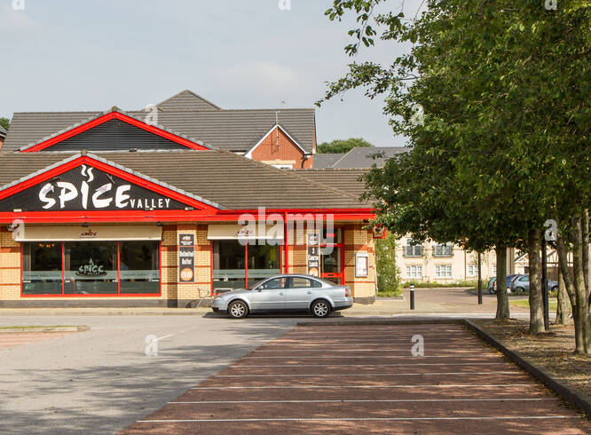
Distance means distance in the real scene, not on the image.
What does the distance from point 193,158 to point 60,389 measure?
3130 cm

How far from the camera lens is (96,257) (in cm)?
3917

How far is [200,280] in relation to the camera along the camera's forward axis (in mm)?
38751

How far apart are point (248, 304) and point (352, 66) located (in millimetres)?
11984

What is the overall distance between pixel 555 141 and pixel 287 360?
8.88 meters

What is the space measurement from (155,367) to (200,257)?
22061 mm

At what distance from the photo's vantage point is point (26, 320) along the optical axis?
32250 millimetres

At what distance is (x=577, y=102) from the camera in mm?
10239

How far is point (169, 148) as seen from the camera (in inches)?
1823

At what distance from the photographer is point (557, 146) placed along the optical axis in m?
10.7

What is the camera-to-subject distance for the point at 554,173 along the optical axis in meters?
11.2

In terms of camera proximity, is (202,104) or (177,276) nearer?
(177,276)

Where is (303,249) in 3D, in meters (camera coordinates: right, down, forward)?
(0.35, 1.35, 38.96)

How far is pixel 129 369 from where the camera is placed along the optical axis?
1650cm

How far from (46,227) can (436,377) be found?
27.0 m

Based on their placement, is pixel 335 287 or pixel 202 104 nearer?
pixel 335 287

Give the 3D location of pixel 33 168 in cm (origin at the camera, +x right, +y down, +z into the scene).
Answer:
(-1206, -225, 4327)

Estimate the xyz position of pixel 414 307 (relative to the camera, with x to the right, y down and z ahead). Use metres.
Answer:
(5.12, 3.87, 40.24)

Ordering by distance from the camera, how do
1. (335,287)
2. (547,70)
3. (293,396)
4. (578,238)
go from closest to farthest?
(547,70) → (293,396) → (578,238) → (335,287)

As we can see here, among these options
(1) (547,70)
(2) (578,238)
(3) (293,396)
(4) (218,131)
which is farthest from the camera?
(4) (218,131)

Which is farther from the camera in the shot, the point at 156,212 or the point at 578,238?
the point at 156,212

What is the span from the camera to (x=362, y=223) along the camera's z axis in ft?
129

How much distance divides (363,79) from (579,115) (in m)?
14.4
